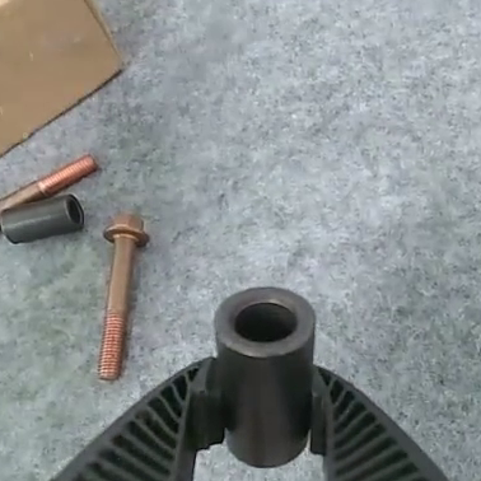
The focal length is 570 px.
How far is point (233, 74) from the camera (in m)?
0.31
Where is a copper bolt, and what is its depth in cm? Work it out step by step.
Location: (127, 234)
Endpoints: (120, 374), (126, 213)
Apparent span = sqrt((126 - 120)^2 + (374 - 213)^2) = 161 px
Physical span: about 7.3 cm
Distance from the camera = focal length * physical span / apparent span = 570 * 7.3 / 161 = 25.8 cm
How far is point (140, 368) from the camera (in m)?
0.25
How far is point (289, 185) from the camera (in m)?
0.27
